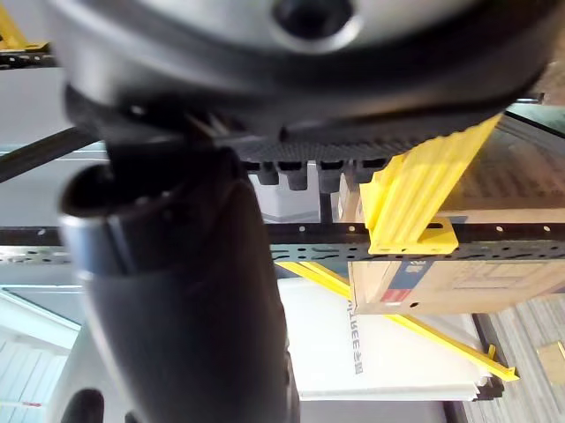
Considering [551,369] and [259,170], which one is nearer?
[259,170]

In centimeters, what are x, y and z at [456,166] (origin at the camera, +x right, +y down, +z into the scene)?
(11.3, -3.4, 18.1)

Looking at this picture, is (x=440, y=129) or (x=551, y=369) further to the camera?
(x=551, y=369)

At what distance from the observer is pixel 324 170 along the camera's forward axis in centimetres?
11.3

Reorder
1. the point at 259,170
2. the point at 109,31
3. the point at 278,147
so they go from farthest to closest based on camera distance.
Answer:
1. the point at 259,170
2. the point at 278,147
3. the point at 109,31

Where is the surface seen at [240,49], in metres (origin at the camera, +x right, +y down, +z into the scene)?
(-0.009, -0.032, 0.051)

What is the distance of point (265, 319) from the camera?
6.4 centimetres

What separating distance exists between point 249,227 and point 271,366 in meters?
0.04

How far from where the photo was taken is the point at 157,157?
0.06 meters

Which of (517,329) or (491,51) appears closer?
(491,51)

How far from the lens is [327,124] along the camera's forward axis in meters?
0.06

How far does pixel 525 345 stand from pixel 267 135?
1421 millimetres

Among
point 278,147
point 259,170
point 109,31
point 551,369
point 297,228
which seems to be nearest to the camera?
point 109,31

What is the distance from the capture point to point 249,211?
0.07m

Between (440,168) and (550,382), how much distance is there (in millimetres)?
1240

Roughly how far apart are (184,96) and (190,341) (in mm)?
48

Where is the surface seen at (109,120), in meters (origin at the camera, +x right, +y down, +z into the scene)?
(-0.037, -0.020, 0.055)

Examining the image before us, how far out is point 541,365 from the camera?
3.099 ft

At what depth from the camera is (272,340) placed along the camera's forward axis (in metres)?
0.07

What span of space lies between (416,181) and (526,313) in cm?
122.1

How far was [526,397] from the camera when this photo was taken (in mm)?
1010

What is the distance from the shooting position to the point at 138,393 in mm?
55
